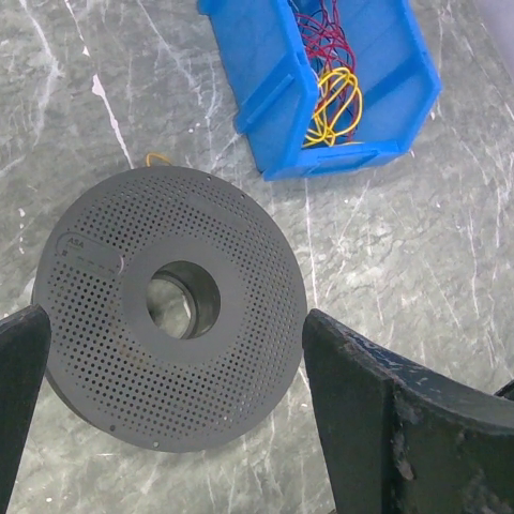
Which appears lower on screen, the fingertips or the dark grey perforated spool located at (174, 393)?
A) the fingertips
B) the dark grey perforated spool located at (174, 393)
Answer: B
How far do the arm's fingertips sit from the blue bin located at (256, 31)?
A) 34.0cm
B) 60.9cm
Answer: A
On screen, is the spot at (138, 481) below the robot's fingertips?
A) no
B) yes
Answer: B
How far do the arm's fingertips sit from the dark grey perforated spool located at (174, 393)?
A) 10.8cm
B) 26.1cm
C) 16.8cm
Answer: C
